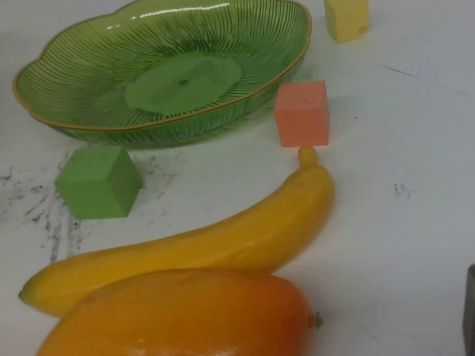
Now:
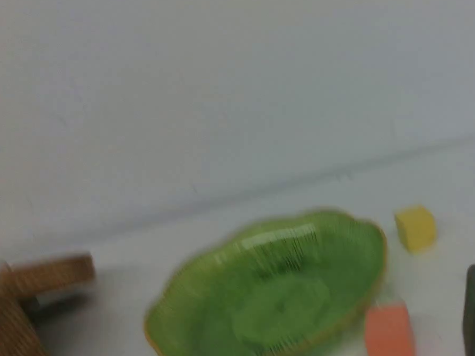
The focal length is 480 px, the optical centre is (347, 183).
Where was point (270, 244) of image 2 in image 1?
[174, 15]
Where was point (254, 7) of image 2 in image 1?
out of view
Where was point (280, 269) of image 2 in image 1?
[186, 46]
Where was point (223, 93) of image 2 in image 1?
out of view
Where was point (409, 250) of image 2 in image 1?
[335, 38]
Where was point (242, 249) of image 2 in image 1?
[139, 21]
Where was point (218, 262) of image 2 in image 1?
[109, 29]
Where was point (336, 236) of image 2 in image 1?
[253, 12]
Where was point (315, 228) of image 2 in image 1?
[229, 3]
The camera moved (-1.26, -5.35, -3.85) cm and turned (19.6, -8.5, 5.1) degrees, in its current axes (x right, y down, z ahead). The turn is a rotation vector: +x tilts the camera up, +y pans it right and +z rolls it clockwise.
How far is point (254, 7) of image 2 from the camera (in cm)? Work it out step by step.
Match in image 1: out of view, so can't triangulate
Depth ≈ 68.7 cm
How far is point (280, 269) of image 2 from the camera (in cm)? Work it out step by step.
Match in image 1: (186, 46)
Lens distortion: small
With the camera's turn undone = (186, 46) rotated by (-19.6, 8.5, -5.1) degrees = (263, 226)
Parallax in y = 226 − 269 = -43 px
Pixels from centre = 226 − 183 = 43 px
Depth = (focal length × move down − pixels from centre × move ahead) ÷ parallax = (480 × (-5.35) − 43 × (-3.85)) ÷ (-43) = (-2568 − (-165.55)) ÷ (-43) = -2402.45 ÷ (-43) = 55.9 cm
